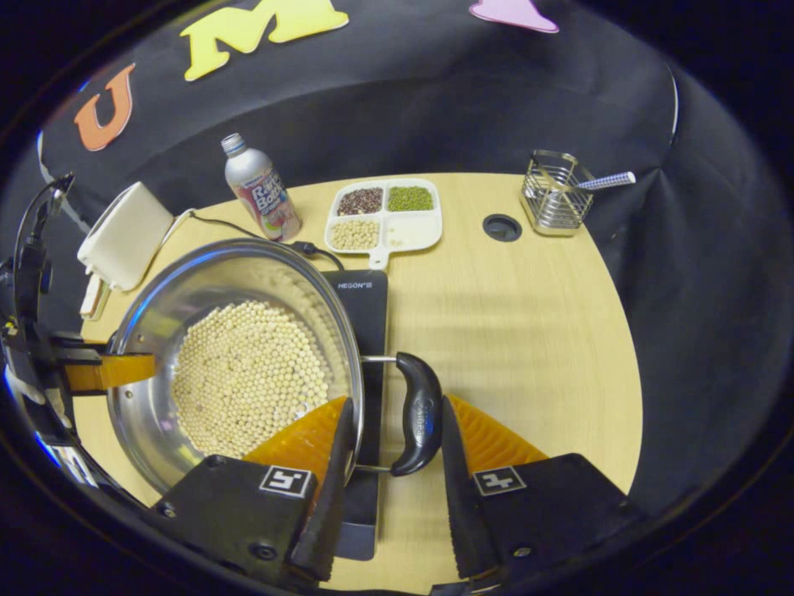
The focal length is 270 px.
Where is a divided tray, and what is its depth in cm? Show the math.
Position in the image: (382, 217)
Edges: (325, 229), (442, 218)
Apparent size = √((442 - 325)² + (229 - 218)²) = 118 px
Real size ≈ 16.1 cm
Depth = focal length · real size / apparent size = 270 · 16.1 / 118 = 36.8 cm
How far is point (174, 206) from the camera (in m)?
0.549
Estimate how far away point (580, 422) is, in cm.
19.4
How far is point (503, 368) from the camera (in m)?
0.240
